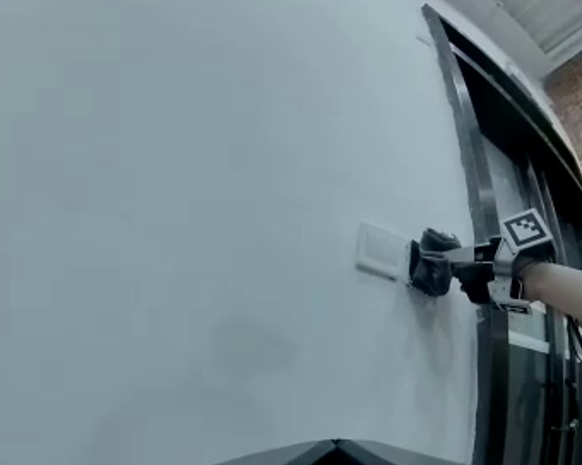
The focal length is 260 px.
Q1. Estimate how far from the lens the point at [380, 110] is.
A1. 55.6 cm

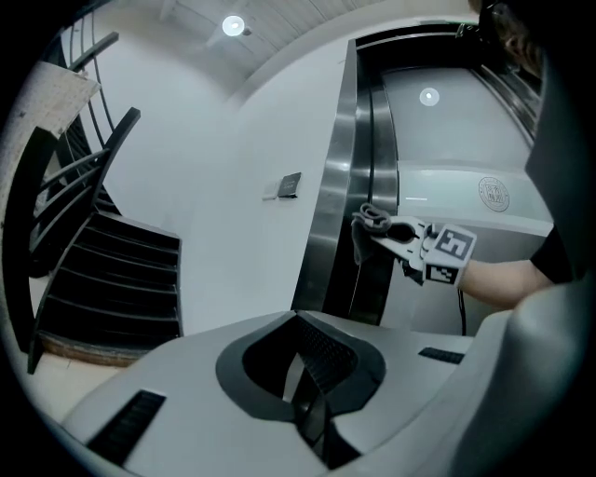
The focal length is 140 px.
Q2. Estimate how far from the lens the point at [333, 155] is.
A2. 34.4 cm

